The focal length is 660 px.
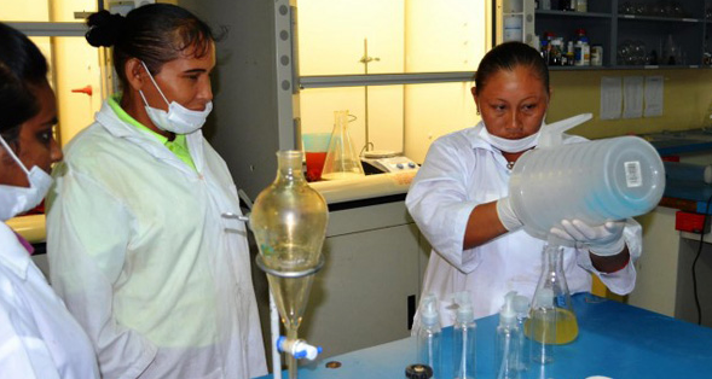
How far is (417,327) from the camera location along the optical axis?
142 centimetres

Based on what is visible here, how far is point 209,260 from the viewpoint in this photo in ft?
4.95

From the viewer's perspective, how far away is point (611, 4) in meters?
3.97

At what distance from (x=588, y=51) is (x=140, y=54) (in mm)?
3098

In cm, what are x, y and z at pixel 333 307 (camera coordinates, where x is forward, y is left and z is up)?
(247, 9, -44)

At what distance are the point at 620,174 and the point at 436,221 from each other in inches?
18.7

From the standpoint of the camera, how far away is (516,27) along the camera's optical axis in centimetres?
271

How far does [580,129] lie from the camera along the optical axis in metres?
4.23

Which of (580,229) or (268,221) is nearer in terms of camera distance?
(268,221)

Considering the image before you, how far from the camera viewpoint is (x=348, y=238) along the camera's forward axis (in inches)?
97.6

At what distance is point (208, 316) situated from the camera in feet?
4.97

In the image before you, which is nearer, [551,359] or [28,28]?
[551,359]

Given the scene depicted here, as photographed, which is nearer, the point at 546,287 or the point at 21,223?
the point at 546,287

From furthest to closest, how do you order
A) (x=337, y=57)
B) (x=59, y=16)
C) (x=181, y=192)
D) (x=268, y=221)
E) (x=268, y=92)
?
1. (x=337, y=57)
2. (x=59, y=16)
3. (x=268, y=92)
4. (x=181, y=192)
5. (x=268, y=221)

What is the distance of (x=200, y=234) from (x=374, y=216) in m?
1.13

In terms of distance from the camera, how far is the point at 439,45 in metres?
3.21

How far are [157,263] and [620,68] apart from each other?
11.1 ft

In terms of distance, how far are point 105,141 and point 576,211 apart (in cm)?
100

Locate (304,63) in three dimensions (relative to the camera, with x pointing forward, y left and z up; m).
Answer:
(3.08, 0.24, 0.59)

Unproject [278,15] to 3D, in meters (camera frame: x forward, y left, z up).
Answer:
(2.11, 0.25, 0.56)

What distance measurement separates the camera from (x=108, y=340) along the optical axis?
1.36 m

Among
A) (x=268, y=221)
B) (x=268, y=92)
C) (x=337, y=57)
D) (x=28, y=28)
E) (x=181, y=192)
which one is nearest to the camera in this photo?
(x=268, y=221)

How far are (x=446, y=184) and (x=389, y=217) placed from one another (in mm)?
931
